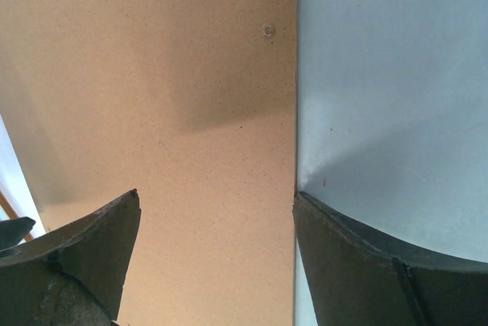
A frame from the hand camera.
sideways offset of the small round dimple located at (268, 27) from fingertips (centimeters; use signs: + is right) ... 2.2
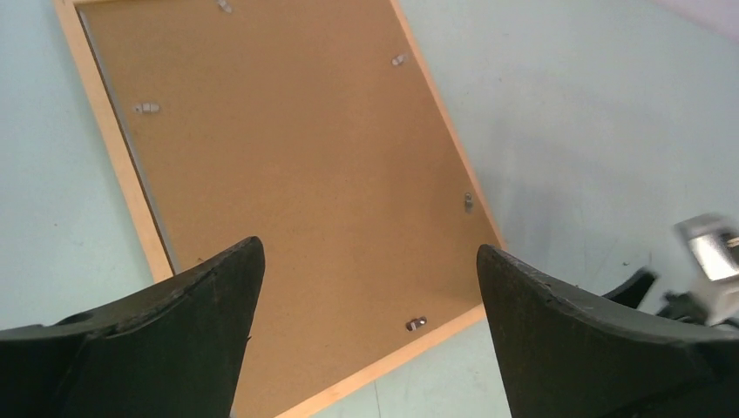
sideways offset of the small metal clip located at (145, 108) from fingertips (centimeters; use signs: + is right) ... -20.9
